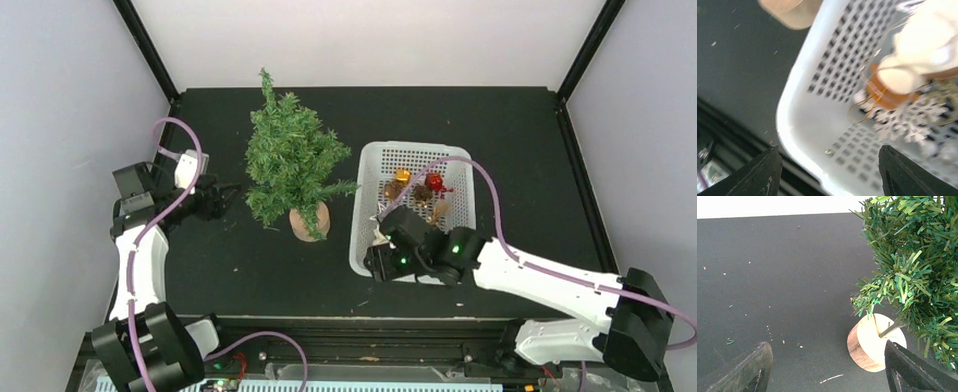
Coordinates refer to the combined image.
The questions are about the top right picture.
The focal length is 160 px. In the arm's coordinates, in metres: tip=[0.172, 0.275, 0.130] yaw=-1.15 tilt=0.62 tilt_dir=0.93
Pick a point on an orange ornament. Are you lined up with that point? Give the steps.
Orange ornament: pixel (889, 92)
Going straight down, the gripper lands at: (854, 135)
Gap right in the picture: about 0.036 m
Gap up in the picture: about 0.046 m
Picture right, in the arm's axes = (cos(yaw), sin(yaw)) = (cos(-1.15), sin(-1.15)) = (0.408, -0.913)
Picture up, in the arm's axes = (-sin(yaw), cos(yaw)) = (0.913, 0.408)
Move = gap right * picture right + gap up * picture up = 0.036 * (0.408, -0.913) + 0.046 * (0.913, 0.408) = (0.057, -0.014) m
New position = tip + move = (0.172, 0.275) + (0.057, -0.014) = (0.229, 0.261) m
Length of the move = sqrt(0.057^2 + (-0.014)^2) = 0.059 m
Lined up (within 0.02 m)? 0.059 >= 0.02, so no
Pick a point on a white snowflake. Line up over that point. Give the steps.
White snowflake: pixel (909, 120)
Going straight down, the gripper lands at: (854, 135)
Gap right in the picture: about 0.057 m
Gap up in the picture: about 0.014 m
Picture right, in the arm's axes = (cos(yaw), sin(yaw)) = (cos(-1.15), sin(-1.15)) = (0.408, -0.913)
Picture up, in the arm's axes = (-sin(yaw), cos(yaw)) = (0.913, 0.408)
Move = gap right * picture right + gap up * picture up = 0.057 * (0.408, -0.913) + 0.014 * (0.913, 0.408) = (0.036, -0.046) m
New position = tip + move = (0.172, 0.275) + (0.036, -0.046) = (0.208, 0.229) m
Length of the move = sqrt(0.036^2 + (-0.046)^2) = 0.058 m
Lined up before the move (within 0.02 m)? 0.058 >= 0.02, so no
